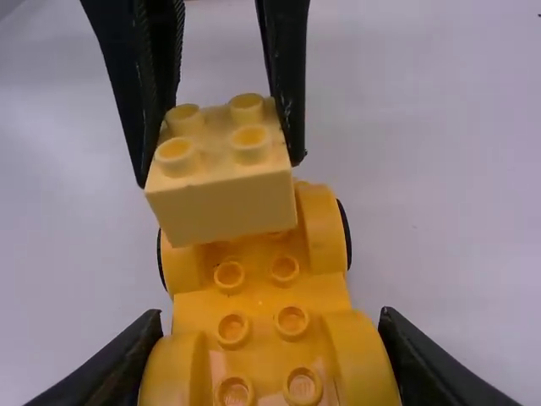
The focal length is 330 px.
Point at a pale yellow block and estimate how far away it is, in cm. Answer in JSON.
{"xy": [232, 207], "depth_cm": 7.8}
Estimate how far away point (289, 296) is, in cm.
9.5
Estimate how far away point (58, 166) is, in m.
0.179
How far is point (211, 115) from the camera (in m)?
0.089
